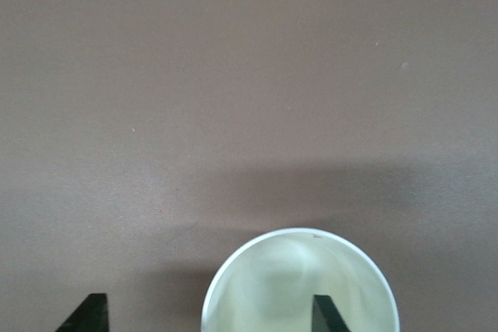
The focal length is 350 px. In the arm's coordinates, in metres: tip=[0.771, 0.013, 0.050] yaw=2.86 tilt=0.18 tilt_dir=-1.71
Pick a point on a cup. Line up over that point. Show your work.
Cup: at (256, 318)
Spot straight below the gripper: (210, 314)
Error right in the picture ≈ 0.024 m
Error up in the picture ≈ -0.017 m
Picture right, in the arm's axes = (cos(yaw), sin(yaw)) = (cos(2.86), sin(2.86)) = (-0.961, 0.278)
Picture up, in the arm's axes = (-sin(yaw), cos(yaw)) = (-0.278, -0.961)
Move = error right × picture right + error up × picture up = 0.024 × (-0.961, 0.278) + (-0.017) × (-0.278, -0.961) = (-0.018, 0.023) m
Goal = tip + move = (0.771, 0.013) + (-0.018, 0.023) = (0.753, 0.036) m
Distance to move = √((-0.018)² + 0.023²) = 0.029 m
Lined up already (within 0.02 m)? 0.029 ≥ 0.02, so no
